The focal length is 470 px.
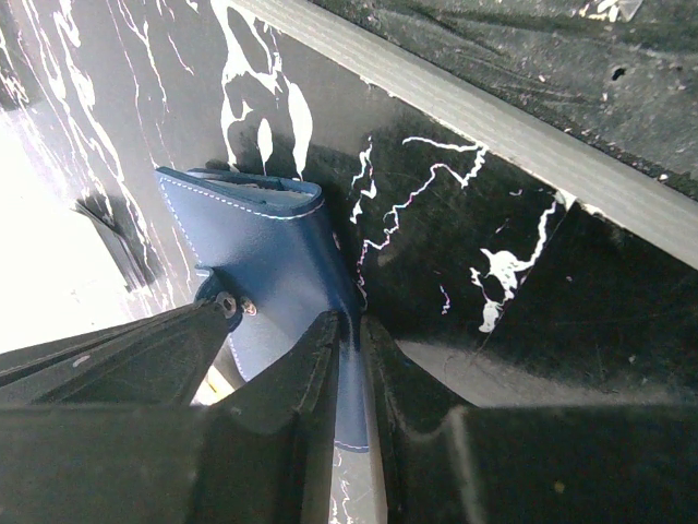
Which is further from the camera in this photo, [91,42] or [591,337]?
[91,42]

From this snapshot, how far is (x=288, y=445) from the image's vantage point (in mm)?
53

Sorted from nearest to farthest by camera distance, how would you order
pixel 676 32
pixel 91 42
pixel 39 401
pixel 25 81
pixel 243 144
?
pixel 676 32 → pixel 39 401 → pixel 243 144 → pixel 91 42 → pixel 25 81

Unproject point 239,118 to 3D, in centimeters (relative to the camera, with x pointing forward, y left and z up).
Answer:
(14.3, 3.3, 4.3)

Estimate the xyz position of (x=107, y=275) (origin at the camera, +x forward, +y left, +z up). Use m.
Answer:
(0.360, 0.184, -0.010)

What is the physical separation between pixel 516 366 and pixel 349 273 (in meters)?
0.054

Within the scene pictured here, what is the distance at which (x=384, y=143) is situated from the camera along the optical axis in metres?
0.105

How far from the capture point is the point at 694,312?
0.075 m

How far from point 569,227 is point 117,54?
0.177 m

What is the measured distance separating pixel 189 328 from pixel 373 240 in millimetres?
72

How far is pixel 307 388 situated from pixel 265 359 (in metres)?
0.109

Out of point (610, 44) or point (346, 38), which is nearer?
point (610, 44)

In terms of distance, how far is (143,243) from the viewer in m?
0.294

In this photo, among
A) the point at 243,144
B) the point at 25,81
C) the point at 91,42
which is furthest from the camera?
the point at 25,81

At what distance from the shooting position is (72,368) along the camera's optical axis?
13.6 centimetres

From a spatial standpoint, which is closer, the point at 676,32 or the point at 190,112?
the point at 676,32

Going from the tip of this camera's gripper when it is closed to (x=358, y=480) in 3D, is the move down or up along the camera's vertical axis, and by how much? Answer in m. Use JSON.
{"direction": "down", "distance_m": 0.093}

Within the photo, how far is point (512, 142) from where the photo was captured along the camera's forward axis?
87 millimetres

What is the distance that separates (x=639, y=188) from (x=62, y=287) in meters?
0.942

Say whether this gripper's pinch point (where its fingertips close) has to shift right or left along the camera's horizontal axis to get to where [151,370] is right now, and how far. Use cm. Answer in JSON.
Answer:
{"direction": "left", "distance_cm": 6.3}

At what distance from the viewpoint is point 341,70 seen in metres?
0.103

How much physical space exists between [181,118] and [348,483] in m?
0.197

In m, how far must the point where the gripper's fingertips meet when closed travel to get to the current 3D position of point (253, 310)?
0.042

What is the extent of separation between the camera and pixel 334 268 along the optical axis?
0.135 meters

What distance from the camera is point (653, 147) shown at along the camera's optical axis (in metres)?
0.076

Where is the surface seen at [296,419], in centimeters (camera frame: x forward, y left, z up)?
(6.7, 0.8, -2.3)

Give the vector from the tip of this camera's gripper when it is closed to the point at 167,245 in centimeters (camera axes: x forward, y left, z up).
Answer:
(11.1, 10.0, 2.8)
